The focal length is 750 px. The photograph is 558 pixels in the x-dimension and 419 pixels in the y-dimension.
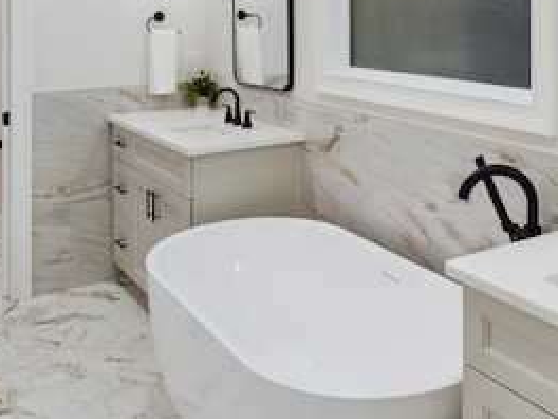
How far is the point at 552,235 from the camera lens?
6.31 feet

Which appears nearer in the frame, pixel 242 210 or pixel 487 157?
pixel 487 157

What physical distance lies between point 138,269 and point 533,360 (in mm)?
2661

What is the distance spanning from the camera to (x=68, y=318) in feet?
12.7

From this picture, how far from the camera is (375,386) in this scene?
103 inches

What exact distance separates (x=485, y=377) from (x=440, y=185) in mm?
1081

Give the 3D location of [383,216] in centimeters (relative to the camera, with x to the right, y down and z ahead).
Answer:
(42, 2, 297)

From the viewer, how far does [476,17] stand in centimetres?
256

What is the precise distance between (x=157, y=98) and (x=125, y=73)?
22cm

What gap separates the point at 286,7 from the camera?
11.4 ft

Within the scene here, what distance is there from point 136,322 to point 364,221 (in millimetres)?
1351

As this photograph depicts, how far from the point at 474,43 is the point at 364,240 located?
86 cm

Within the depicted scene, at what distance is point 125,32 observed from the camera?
406cm

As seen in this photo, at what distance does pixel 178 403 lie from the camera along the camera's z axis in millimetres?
2528

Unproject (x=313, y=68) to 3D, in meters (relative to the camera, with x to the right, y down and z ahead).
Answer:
(0.16, -0.64, 3.33)

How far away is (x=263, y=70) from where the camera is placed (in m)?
3.73

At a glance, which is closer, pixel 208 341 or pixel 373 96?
pixel 208 341

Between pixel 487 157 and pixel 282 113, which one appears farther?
pixel 282 113

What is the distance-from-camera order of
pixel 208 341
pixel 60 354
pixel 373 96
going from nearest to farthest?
pixel 208 341, pixel 373 96, pixel 60 354

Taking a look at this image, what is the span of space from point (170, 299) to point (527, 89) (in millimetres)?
1338

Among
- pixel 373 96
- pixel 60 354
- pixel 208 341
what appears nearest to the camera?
pixel 208 341

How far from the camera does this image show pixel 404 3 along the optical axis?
2901 millimetres

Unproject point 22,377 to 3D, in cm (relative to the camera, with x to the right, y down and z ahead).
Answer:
(-103, 66, 330)
